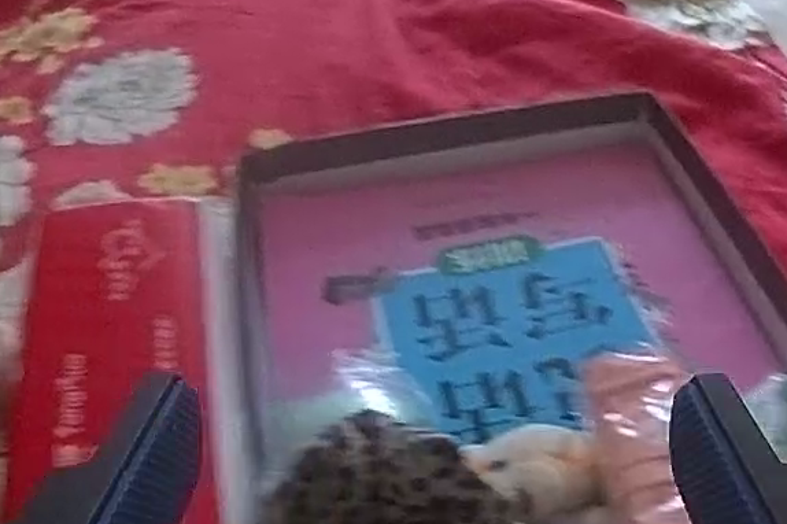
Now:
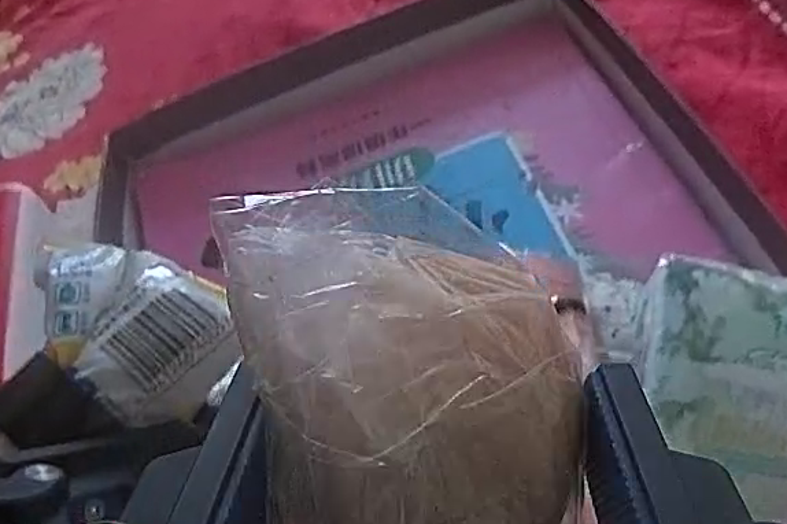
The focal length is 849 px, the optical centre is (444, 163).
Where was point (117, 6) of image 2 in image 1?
[199, 16]
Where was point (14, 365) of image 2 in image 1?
[220, 377]
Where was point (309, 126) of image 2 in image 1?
[424, 192]
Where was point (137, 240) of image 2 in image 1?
[254, 263]
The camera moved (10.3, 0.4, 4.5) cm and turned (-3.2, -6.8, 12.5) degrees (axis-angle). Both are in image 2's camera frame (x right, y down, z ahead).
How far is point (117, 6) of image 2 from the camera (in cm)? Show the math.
Same point in image 1: (199, 16)
Lens distortion: too large to triangulate
Depth ≈ 56.1 cm
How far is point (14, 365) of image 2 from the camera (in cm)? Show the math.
Same point in image 1: (220, 377)
Lens distortion: too large to triangulate
Depth ≈ 22.8 cm
